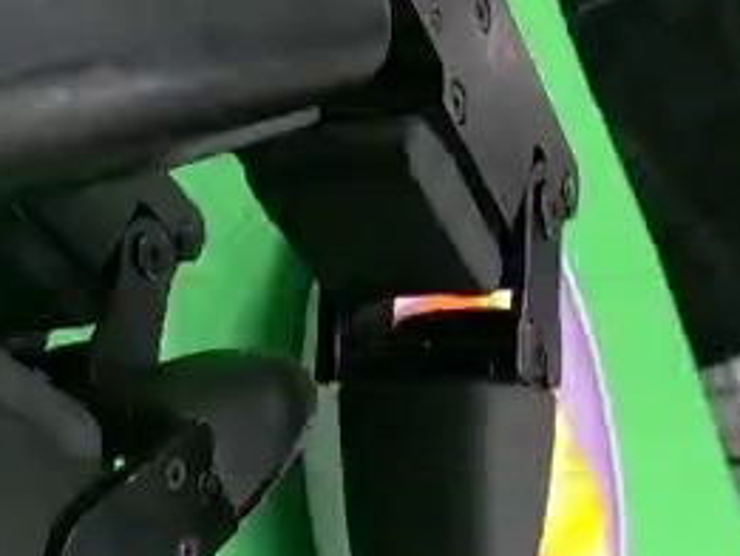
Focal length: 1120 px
Does the gap between the lens and pixel (704, 316) exceed 800 mm?
Yes.
what depth is pixel (687, 43) at
Use millimeters. Digits only.
917
From the camera, how far is pixel (182, 285)? Use millimeters. Digits only.
237
What's the distance between pixel (622, 551) and pixel (704, 316)? Use millimeters. Digits only.
707
distance camera pixel (571, 398)
Use millimeters. Digits only.
392
Relative to pixel (622, 551), how far back does pixel (684, 182) sit? Use millimeters. Digits only.
601
